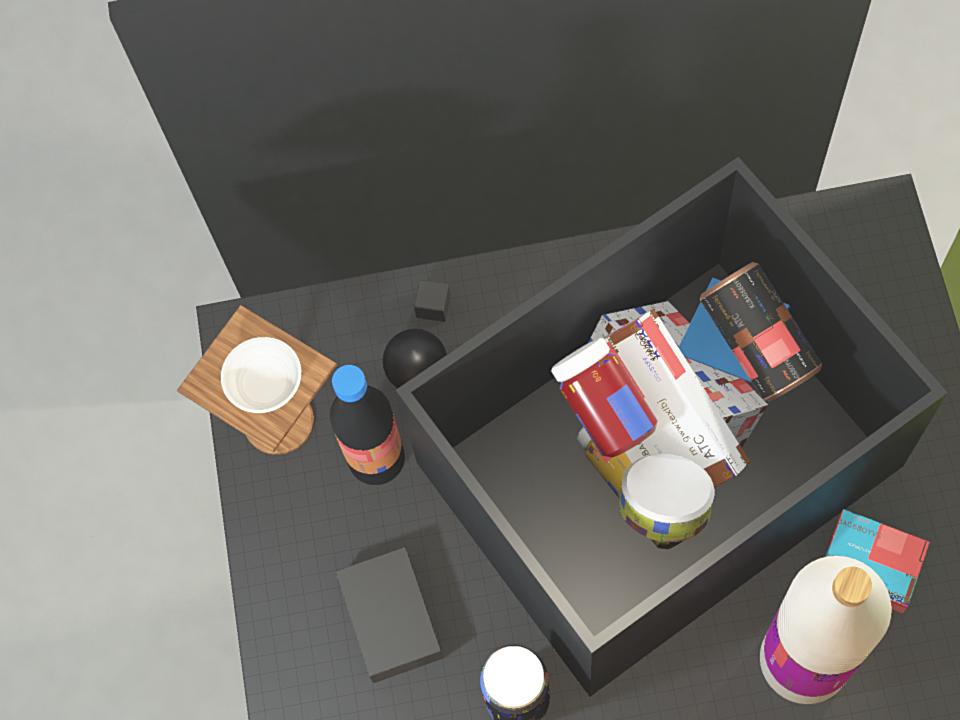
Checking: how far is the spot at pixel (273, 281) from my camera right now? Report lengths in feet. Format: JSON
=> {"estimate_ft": 7.6}
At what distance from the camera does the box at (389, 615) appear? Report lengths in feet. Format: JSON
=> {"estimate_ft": 5.4}
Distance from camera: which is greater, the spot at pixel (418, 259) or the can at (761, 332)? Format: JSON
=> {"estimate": "spot at pixel (418, 259)"}
